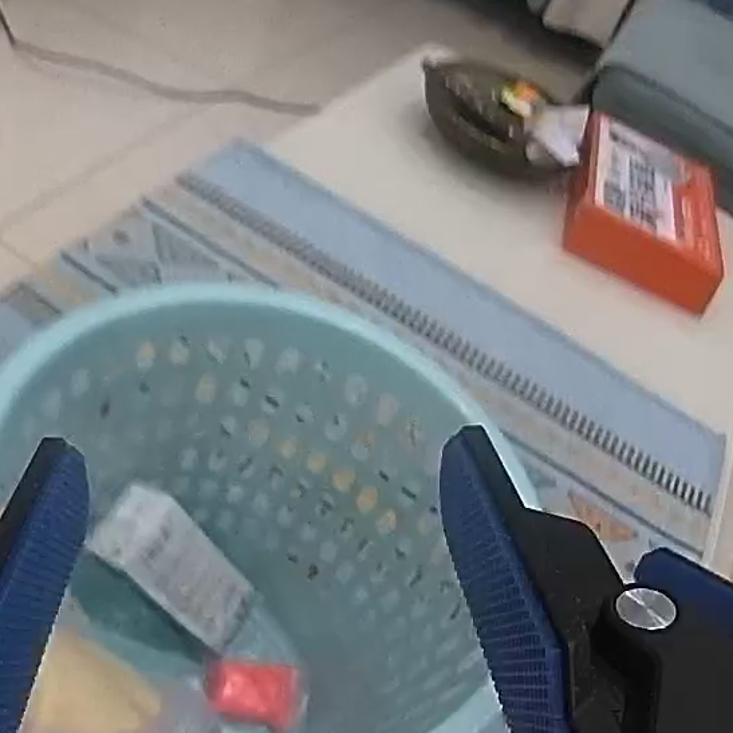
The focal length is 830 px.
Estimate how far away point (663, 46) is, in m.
1.73
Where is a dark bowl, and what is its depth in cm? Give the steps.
Position in the image: (489, 106)
Edges: (422, 80), (577, 159)
Apparent size = sqrt((577 - 422)^2 + (159 - 80)^2) = 174 px
Actual size: about 24.8 cm
Distance from the camera = focal length * actual size / apparent size = 830 * 24.8 / 174 = 118.3 cm
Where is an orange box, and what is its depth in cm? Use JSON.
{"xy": [646, 209], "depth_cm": 102.4}
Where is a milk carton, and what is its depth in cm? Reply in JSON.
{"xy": [170, 558], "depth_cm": 45.2}
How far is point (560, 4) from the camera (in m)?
2.49
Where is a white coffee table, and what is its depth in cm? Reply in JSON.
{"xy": [536, 233], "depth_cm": 103.1}
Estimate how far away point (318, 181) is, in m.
0.99
